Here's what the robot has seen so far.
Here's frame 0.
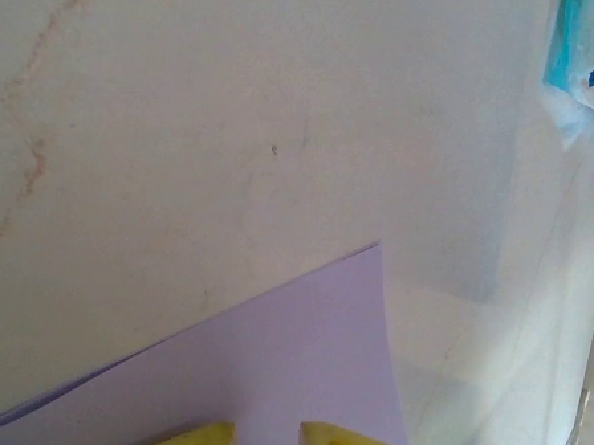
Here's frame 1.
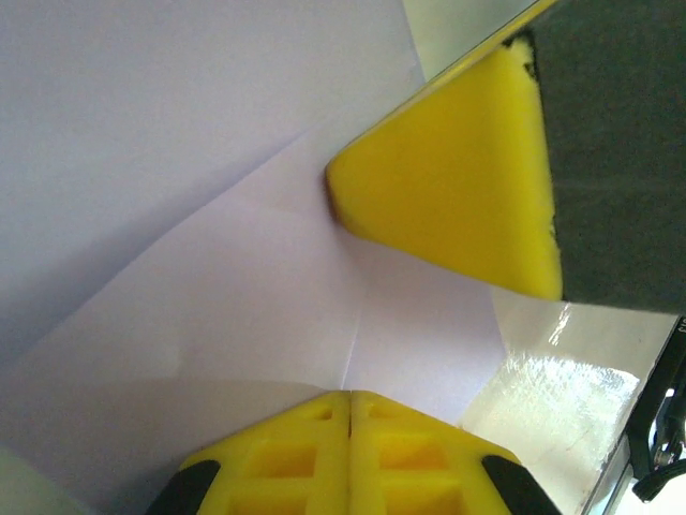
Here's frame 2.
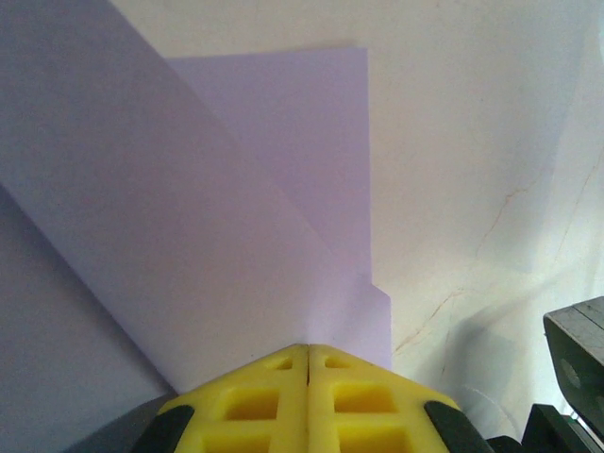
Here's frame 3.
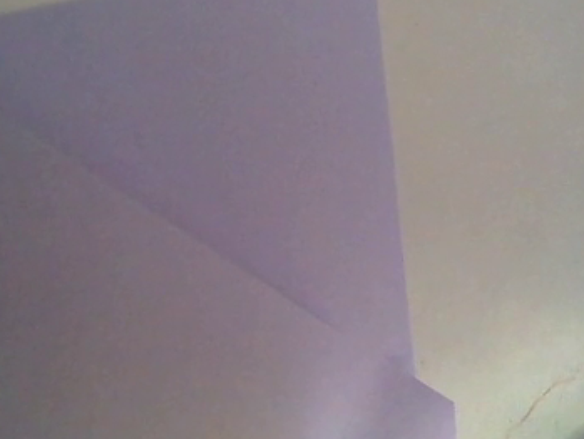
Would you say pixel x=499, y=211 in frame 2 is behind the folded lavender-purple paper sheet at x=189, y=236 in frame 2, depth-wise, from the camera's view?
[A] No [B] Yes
B
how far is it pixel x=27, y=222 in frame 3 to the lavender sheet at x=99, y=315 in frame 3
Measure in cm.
1.2 centimeters
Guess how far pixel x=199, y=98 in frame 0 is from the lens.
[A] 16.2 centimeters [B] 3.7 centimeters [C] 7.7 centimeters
C
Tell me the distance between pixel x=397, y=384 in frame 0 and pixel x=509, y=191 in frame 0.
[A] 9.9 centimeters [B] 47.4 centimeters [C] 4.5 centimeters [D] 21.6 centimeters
A
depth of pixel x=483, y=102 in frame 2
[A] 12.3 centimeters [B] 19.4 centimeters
A
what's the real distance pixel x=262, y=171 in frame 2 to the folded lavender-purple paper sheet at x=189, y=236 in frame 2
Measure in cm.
1.9 centimeters
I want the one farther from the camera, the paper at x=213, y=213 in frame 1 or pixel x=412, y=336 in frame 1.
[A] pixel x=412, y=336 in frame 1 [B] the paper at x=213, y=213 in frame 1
A
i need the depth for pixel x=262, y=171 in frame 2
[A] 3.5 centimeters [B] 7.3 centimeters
B
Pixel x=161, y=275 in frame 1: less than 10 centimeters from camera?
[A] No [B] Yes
B
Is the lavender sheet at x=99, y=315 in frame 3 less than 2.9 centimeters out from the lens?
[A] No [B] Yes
A
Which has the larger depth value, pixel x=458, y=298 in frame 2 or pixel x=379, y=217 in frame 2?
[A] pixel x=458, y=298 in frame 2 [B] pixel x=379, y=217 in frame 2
A
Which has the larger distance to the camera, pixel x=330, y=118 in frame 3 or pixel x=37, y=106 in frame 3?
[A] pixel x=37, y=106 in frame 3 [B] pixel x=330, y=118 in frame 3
B
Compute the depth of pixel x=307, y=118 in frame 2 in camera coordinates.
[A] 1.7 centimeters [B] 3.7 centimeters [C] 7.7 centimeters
C
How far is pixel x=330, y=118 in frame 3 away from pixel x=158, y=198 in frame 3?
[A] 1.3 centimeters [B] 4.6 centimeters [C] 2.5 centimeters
C
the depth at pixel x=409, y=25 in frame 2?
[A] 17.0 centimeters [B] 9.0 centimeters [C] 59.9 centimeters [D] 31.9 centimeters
B
